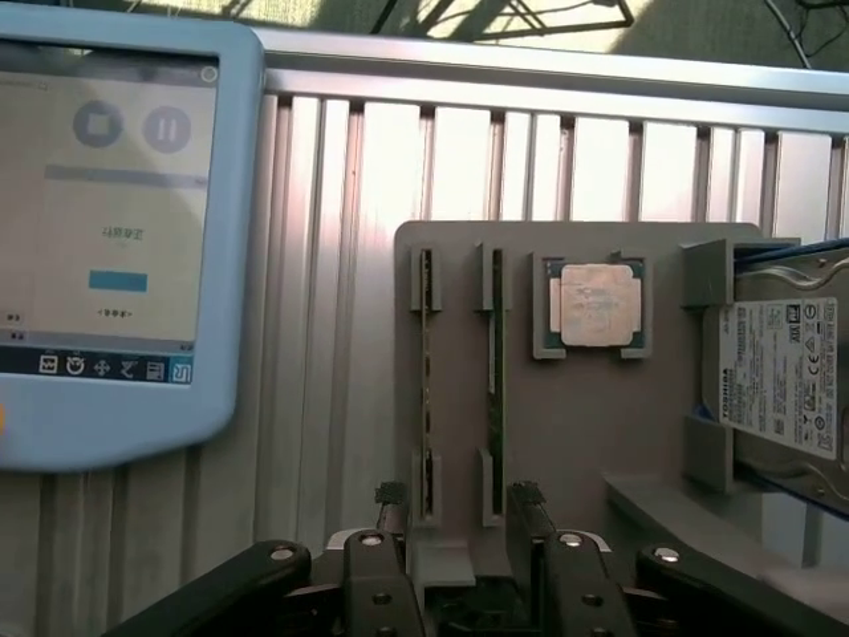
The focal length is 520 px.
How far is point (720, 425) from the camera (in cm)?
25.9
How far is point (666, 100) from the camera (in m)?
0.296
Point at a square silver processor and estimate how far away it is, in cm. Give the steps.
Pixel: (593, 303)
Endpoints: (551, 305), (640, 305)
Size in the image = 640 - 551 = 89 px
True size: about 4.8 cm
Distance = focal length * true size / size in the image = 520 * 4.8 / 89 = 28.0 cm
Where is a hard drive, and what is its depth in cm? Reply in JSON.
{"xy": [783, 378], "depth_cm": 22.1}
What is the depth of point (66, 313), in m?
0.249
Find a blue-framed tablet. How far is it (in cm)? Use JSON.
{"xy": [113, 226], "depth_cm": 25.2}
